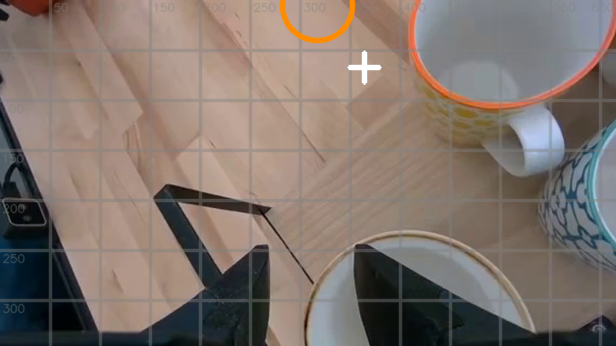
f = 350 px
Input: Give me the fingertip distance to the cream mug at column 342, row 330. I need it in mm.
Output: about 73mm
